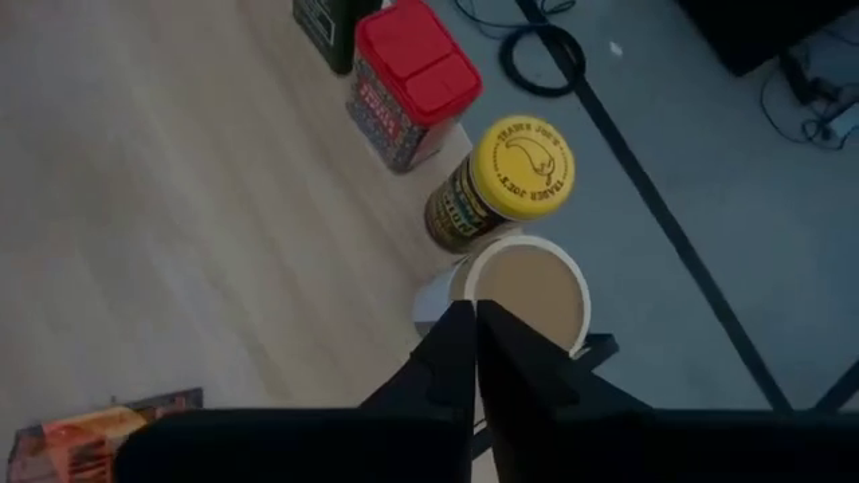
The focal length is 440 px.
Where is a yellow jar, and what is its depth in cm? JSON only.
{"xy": [508, 185], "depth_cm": 19.4}
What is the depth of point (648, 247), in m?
1.416
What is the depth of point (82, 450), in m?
0.329
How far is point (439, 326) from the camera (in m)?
0.087
